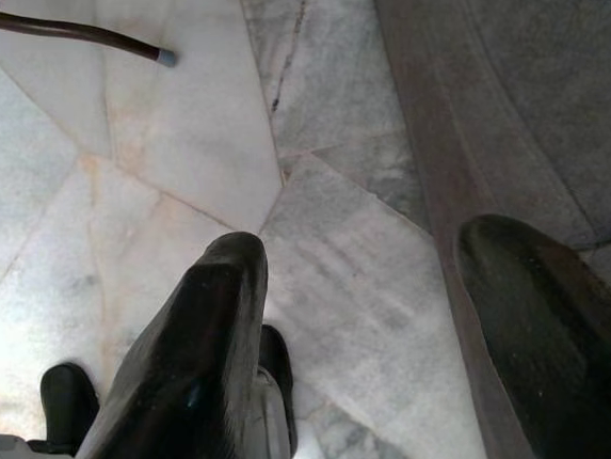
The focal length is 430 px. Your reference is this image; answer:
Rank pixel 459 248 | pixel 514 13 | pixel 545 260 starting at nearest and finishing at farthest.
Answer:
pixel 545 260 → pixel 459 248 → pixel 514 13

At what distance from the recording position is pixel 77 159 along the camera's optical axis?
696 mm

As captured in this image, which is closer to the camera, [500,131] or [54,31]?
[500,131]

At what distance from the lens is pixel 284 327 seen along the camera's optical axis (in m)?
0.655

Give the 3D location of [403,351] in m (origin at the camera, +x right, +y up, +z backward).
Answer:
(0.148, -0.185, -0.648)

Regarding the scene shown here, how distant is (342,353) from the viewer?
649mm

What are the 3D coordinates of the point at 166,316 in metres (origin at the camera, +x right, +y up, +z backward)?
(-0.021, -0.013, -0.066)

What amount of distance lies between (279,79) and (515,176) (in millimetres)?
495

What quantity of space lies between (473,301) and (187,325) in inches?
2.53

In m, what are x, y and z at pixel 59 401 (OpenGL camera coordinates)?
(-0.348, -0.244, -0.609)

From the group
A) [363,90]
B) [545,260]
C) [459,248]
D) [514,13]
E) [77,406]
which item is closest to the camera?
[545,260]

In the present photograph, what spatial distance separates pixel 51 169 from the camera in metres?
0.694

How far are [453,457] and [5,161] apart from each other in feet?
2.725

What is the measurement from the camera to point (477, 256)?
0.091m

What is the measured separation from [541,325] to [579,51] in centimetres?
27.2

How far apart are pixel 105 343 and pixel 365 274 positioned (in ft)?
1.339

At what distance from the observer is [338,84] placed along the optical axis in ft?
2.351

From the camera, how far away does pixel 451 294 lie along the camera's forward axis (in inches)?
25.56

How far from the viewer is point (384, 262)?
668mm

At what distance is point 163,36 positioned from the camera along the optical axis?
0.730 meters

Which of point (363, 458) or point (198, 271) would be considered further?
point (363, 458)

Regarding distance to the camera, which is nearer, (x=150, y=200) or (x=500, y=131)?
(x=500, y=131)

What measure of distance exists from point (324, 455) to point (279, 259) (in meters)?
0.296
